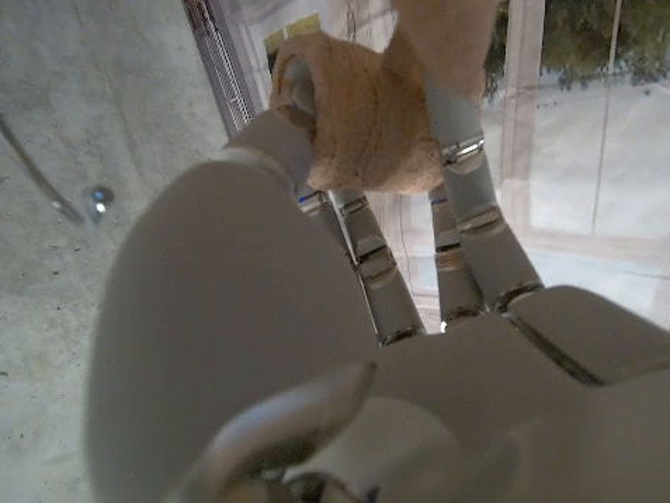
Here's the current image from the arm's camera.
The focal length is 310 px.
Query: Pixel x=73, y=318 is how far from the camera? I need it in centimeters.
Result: 74.5
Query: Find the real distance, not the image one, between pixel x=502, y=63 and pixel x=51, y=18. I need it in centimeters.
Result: 83.6
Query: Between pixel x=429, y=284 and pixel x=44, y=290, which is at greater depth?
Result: pixel x=44, y=290
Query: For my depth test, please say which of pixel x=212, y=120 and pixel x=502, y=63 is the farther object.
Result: pixel x=212, y=120
